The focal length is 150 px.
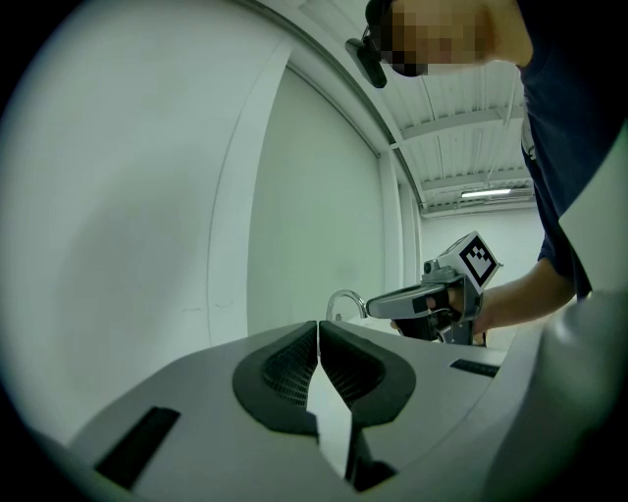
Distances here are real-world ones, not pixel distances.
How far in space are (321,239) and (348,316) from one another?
21.93 inches

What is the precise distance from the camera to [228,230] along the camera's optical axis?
0.318 metres

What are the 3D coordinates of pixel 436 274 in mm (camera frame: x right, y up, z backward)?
(172, -34, -175)

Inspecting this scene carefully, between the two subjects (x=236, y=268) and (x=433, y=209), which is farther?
(x=433, y=209)

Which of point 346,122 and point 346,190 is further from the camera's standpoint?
point 346,122

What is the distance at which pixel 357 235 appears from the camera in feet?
3.602

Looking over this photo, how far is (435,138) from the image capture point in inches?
61.68

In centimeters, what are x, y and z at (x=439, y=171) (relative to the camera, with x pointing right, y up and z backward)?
(260.5, 166.2, -234.9)

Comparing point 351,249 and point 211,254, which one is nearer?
point 211,254

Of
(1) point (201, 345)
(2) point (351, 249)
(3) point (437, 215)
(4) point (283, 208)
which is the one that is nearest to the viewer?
(1) point (201, 345)

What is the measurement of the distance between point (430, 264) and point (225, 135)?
0.544 m

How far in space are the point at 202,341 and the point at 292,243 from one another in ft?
1.574

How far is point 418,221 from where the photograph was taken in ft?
10.825

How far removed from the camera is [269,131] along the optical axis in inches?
22.28

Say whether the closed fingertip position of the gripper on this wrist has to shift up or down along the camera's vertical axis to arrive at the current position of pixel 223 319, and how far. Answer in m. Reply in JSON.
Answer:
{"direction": "down", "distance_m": 0.108}

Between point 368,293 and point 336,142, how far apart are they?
1252 mm

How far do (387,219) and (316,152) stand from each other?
119.1cm

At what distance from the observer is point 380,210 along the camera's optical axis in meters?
1.560

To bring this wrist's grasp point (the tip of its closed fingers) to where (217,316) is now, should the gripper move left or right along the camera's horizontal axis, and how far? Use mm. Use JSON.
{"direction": "left", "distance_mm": 230}

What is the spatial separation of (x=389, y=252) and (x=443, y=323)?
1.556 metres

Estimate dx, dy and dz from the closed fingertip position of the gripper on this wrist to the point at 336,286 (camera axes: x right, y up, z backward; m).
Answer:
(0.118, -0.166, -0.751)

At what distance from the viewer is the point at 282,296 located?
1.925 ft

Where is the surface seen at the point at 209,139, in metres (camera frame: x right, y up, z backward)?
(-0.266, 0.279, -0.275)

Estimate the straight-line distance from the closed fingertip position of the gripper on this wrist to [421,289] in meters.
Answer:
0.144

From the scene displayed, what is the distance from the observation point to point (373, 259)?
4.296ft

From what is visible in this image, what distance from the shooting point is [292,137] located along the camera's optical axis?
2.196 feet

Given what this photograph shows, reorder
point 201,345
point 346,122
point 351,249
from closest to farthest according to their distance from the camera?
point 201,345
point 351,249
point 346,122
